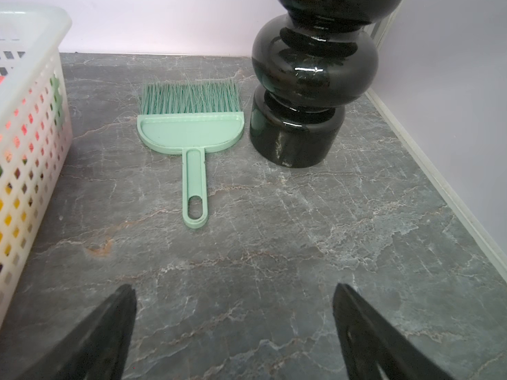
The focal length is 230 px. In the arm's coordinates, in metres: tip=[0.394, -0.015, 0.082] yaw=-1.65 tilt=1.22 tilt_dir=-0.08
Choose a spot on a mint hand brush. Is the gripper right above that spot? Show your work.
Mint hand brush: at (191, 119)
Going straight down, the gripper lands at: (230, 335)
Error right in the image ≈ -0.049 m
Error up in the image ≈ 0.192 m
Image right, in the arm's axes = (cos(yaw), sin(yaw)) = (cos(-1.65), sin(-1.65)) = (-0.079, -0.997)
Image up, in the arm's axes = (-sin(yaw), cos(yaw)) = (0.997, -0.079)
Move = error right * image right + error up * image up = -0.049 * (-0.079, -0.997) + 0.192 * (0.997, -0.079) = (0.195, 0.034) m
Target = tip + move = (0.394, -0.015) + (0.195, 0.034) = (0.589, 0.019) m
Distance to move = sqrt(0.195^2 + 0.034^2) = 0.198 m
Lined up (within 0.02 m)? 0.198 >= 0.02, so no
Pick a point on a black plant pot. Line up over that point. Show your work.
Black plant pot: at (314, 53)
Going straight down, the gripper lands at: (230, 335)
Error right in the image ≈ 0.055 m
Error up in the image ≈ 0.142 m
Image right, in the arm's axes = (cos(yaw), sin(yaw)) = (cos(-1.65), sin(-1.65)) = (-0.079, -0.997)
Image up, in the arm's axes = (-sin(yaw), cos(yaw)) = (0.997, -0.079)
Move = error right * image right + error up * image up = 0.055 * (-0.079, -0.997) + 0.142 * (0.997, -0.079) = (0.137, -0.066) m
Target = tip + move = (0.394, -0.015) + (0.137, -0.066) = (0.531, -0.081) m
Distance to move = sqrt(0.137^2 + (-0.066)^2) = 0.152 m
Already lined up (within 0.02 m)? 0.152 >= 0.02, so no
